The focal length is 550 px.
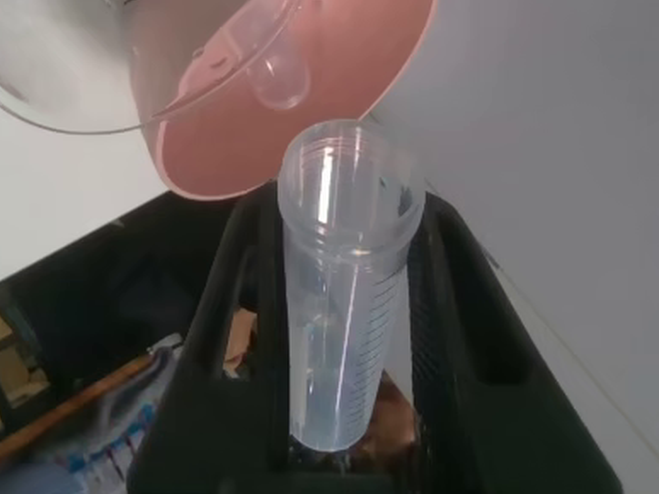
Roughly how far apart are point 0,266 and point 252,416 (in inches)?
13.26

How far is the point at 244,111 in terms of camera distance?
306 mm

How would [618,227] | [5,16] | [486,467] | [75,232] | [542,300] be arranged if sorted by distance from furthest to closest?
[542,300], [75,232], [618,227], [5,16], [486,467]

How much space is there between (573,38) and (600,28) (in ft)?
0.052

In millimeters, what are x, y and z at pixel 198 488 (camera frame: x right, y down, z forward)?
(-16, 29, 66)

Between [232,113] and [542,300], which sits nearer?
[232,113]

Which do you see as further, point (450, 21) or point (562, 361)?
point (562, 361)

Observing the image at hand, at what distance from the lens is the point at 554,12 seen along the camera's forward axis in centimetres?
28.5

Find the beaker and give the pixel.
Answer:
(97, 21)

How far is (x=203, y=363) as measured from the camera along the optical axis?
0.081m

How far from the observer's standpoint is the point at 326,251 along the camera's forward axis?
0.111 m

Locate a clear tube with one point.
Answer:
[266,70]

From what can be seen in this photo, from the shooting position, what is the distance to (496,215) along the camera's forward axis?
0.409m

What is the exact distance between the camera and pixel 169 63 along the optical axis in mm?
191

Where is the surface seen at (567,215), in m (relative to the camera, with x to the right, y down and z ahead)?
(0.148, -0.020, 0.352)

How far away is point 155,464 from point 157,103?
158 mm

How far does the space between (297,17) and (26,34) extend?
13.7cm

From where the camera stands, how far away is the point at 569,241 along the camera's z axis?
0.362m

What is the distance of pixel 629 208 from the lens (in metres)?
0.312
